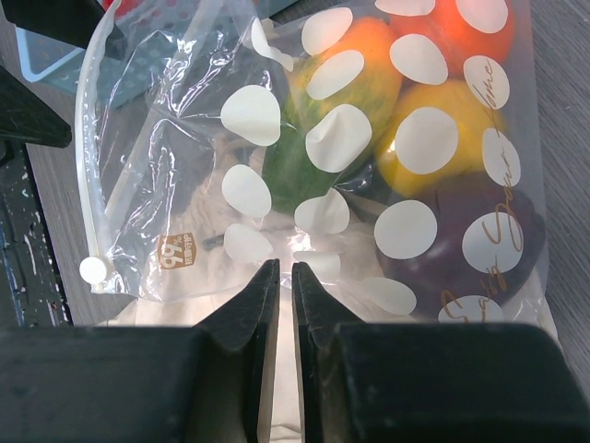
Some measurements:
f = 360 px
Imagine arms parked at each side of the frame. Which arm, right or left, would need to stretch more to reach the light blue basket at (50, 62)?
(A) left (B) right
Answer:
(B)
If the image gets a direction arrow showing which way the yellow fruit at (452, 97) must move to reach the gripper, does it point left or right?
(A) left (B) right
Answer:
(A)
